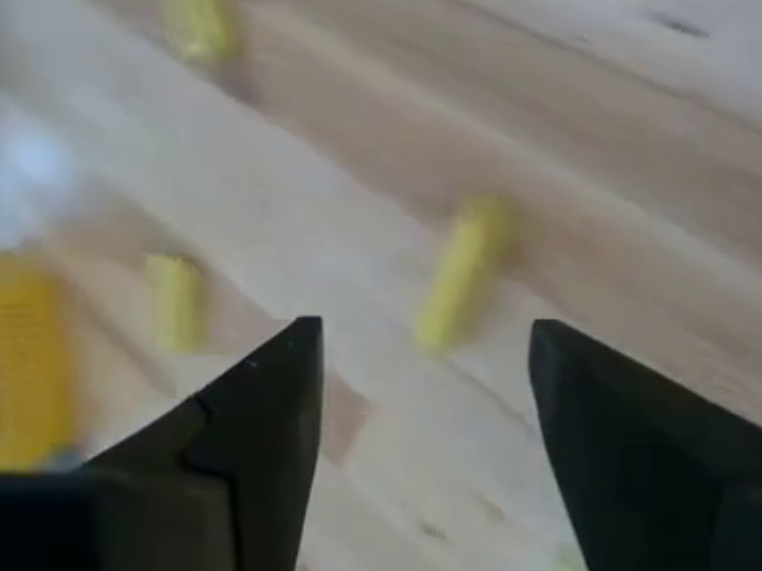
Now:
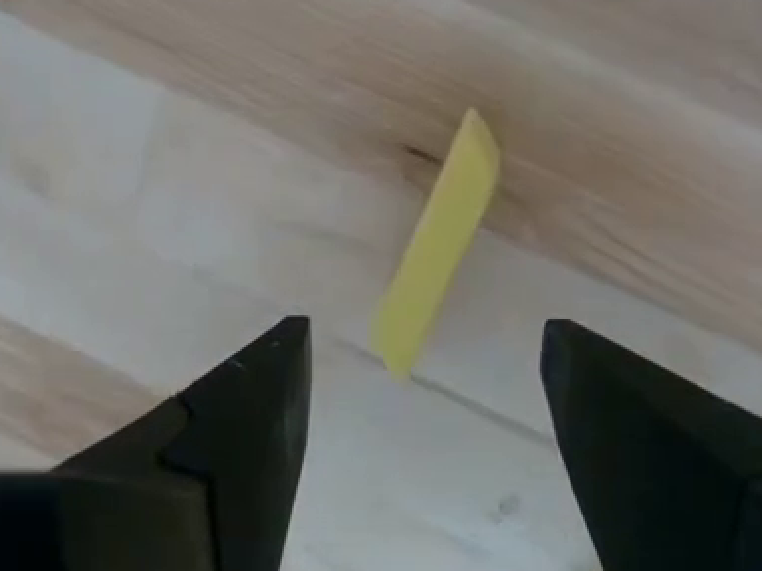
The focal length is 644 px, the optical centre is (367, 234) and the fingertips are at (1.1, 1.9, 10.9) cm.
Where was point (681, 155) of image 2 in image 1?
[621, 238]
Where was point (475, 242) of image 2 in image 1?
[480, 273]
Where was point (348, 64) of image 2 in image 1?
[431, 163]
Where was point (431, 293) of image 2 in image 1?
[452, 303]
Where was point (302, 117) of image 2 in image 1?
[405, 192]
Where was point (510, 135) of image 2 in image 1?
[518, 216]
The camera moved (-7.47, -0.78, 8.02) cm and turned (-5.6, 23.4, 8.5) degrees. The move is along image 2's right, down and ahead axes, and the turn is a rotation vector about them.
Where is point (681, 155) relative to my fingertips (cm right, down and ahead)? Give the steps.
Match in image 1: (621, 238)
Lens distortion: small
Without the rotation = (621, 238) rotated by (5.6, -23.4, -8.5) degrees = (341, 160)
Shift in x = 341 - 681 = -340 px
Pixels from centre = 341 - 367 = -26 px
Depth = (focal length * move right - pixels from centre * move ahead) / shift = (644 * (-7.47) - (-26) * 8.02) / (-340) = (-4810.68 - (-208.52)) / (-340) = -4602.16 / (-340) = 13.5 cm
Right of the camera = (x - centre x) * depth / focal length = (681 - 367) * 13.5 / 644 = 6.6 cm
Down from the camera = (y - centre y) * depth / focal length = (155 - 234) * 13.5 / 644 = -1.7 cm
From the fingertips = (right, down, depth) - fingertips = (6.6, -1.7, 13.5) - (1.1, 1.9, 10.9) = (5.5, -3.6, 2.6) cm
Between the fingers? no
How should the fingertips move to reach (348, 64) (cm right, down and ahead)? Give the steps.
Match in image 1: (431, 163)
Lens distortion: small
Without the rotation = (431, 163) rotated by (5.6, -23.4, -8.5) degrees = (143, 104)
Shift in x = 143 - 348 = -205 px
Pixels from centre = 143 - 367 = -224 px
Depth = (focal length * move right - pixels from centre * move ahead) / shift = (644 * (-7.47) - (-224) * 8.02) / (-205) = (-4810.68 - (-1796.48)) / (-205) = -3014.2 / (-205) = 14.7 cm
Right of the camera = (x - centre x) * depth / focal length = (348 - 367) * 14.7 / 644 = -0.4 cm
Down from the camera = (y - centre y) * depth / focal length = (64 - 234) * 14.7 / 644 = -3.9 cm
From the fingertips = (right, down, depth) - fingertips = (-0.4, -3.9, 14.7) - (1.1, 1.9, 10.9) = (-1.5, -5.8, 3.8) cm
Between the fingers? no
